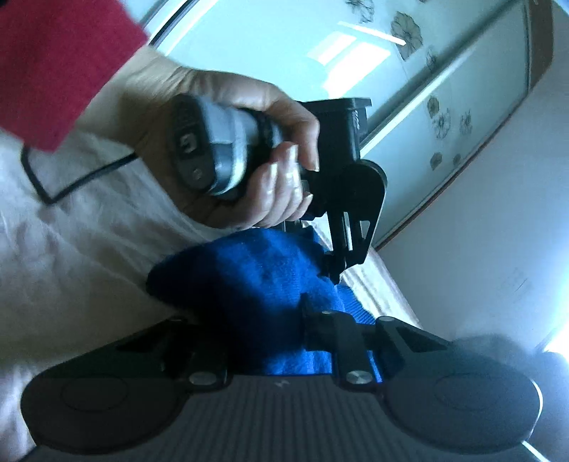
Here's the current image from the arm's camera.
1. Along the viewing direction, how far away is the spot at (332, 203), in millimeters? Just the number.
229
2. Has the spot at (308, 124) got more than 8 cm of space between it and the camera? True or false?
true
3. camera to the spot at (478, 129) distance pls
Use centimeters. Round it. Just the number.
115
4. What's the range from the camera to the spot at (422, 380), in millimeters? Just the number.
51
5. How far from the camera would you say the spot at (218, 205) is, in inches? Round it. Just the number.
6
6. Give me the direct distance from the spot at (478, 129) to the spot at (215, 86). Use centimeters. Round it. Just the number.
165
